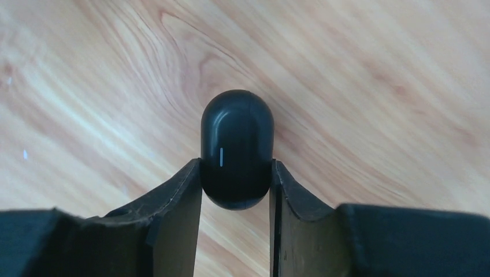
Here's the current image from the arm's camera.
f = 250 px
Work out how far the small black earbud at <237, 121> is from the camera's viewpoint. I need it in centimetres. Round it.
Depth: 12 cm.

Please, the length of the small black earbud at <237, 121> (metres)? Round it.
I'd guess 0.06 m.

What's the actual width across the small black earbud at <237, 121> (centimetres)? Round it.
That'd be about 4 cm.

